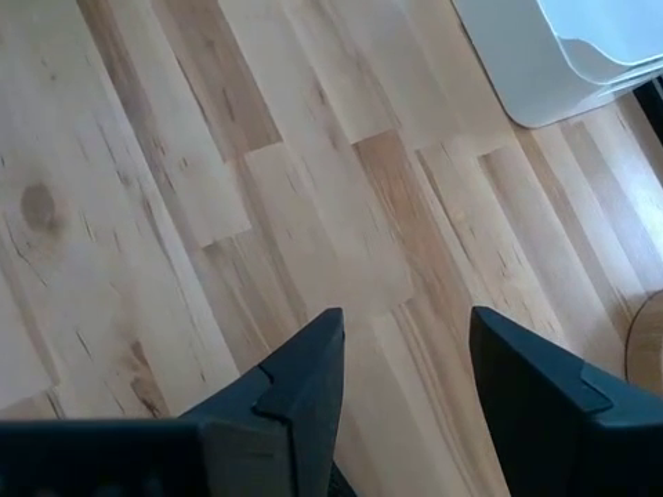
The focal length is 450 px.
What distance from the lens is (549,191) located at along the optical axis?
35.6 centimetres

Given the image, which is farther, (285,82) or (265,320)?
(285,82)

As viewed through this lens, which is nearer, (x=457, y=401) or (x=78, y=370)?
(x=78, y=370)

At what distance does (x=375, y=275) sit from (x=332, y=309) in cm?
20.5

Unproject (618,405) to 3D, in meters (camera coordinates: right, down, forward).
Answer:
(0.040, 0.022, 0.059)

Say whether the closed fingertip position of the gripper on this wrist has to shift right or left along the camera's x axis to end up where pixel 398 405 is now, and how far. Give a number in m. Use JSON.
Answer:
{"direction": "right", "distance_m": 0.025}

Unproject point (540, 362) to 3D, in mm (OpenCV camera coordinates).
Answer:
(36, 19, 73)

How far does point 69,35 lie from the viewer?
30.8 cm

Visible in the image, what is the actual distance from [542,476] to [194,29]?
0.35 m

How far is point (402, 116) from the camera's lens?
34.5cm

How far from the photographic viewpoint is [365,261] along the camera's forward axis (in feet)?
1.03

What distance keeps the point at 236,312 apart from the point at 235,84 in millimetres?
160

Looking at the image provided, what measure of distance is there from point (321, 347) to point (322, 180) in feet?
0.82

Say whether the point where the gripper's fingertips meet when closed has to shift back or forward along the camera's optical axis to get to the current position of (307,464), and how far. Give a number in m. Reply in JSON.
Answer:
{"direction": "back", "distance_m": 0.040}

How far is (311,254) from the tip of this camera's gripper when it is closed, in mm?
205

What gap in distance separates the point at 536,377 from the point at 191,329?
248 mm

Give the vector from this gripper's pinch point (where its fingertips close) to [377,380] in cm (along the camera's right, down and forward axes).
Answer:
(1.1, 7.0, 19.2)

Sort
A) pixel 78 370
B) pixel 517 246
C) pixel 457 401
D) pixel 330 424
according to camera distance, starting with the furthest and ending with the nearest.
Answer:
pixel 517 246, pixel 457 401, pixel 78 370, pixel 330 424

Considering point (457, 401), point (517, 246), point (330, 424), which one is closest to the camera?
point (330, 424)

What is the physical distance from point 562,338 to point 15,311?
1.195 feet

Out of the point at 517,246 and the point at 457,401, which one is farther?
the point at 517,246

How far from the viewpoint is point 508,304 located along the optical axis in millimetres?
328

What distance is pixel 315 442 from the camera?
0.236 feet

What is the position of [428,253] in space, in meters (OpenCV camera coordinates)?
(0.072, 0.004, 0.326)

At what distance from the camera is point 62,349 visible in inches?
10.62

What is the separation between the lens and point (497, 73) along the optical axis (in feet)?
1.16

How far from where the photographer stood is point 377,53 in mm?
352
